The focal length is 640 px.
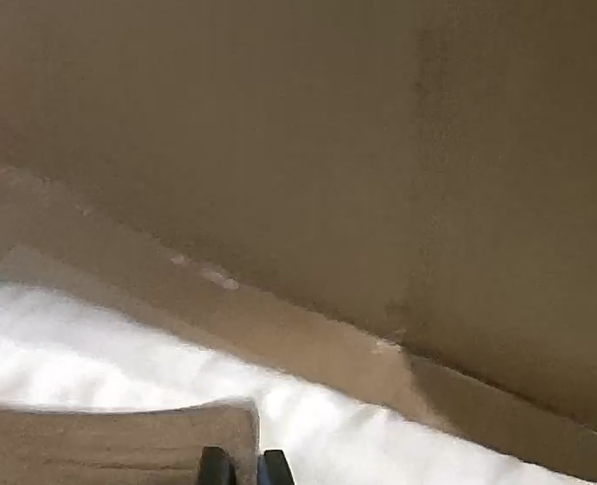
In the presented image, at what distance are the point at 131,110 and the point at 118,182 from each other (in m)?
0.045

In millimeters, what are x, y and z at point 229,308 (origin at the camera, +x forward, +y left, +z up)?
(265, 29, -27)

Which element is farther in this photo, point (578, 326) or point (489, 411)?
point (489, 411)

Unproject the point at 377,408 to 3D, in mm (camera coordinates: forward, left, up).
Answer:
(213, -27, -56)

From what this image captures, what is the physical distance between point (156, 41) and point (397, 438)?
0.533 ft

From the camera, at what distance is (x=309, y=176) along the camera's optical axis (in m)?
0.223

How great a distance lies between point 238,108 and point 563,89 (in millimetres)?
115

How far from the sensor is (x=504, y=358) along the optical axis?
0.729ft

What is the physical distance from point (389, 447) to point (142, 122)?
0.158 m

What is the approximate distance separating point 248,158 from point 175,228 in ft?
0.211

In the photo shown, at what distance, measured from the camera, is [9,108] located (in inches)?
11.93

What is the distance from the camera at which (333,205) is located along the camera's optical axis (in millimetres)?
224

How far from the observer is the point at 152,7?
0.215 meters

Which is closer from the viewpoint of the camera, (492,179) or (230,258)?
(492,179)

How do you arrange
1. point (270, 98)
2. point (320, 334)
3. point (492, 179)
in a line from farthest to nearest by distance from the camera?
point (320, 334), point (270, 98), point (492, 179)

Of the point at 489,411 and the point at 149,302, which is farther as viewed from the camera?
the point at 149,302

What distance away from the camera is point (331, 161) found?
21.3 centimetres

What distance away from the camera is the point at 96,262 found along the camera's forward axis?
11.07 inches

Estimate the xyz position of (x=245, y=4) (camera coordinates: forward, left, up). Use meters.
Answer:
(0.193, 0.016, 0.075)

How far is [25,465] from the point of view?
6.62 inches

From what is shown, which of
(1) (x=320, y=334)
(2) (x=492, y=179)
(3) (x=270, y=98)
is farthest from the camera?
(1) (x=320, y=334)

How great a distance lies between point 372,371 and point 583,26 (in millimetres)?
153

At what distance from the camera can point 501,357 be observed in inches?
8.77
